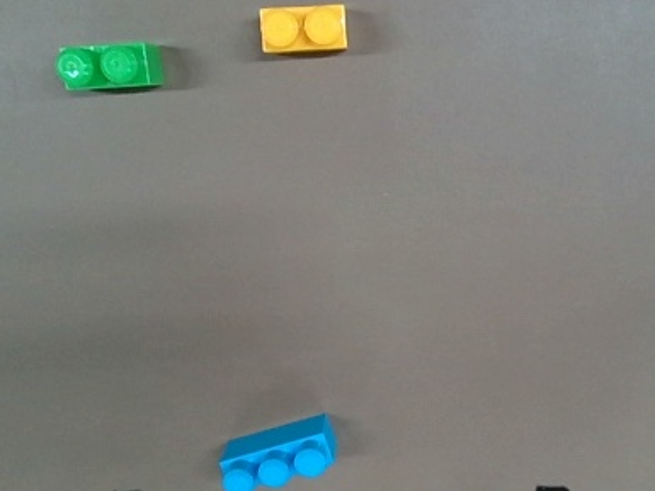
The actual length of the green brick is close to 7.4 cm.
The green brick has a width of 3.3 cm.
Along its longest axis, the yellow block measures 6.0 cm.
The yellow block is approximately 3.1 cm in width.
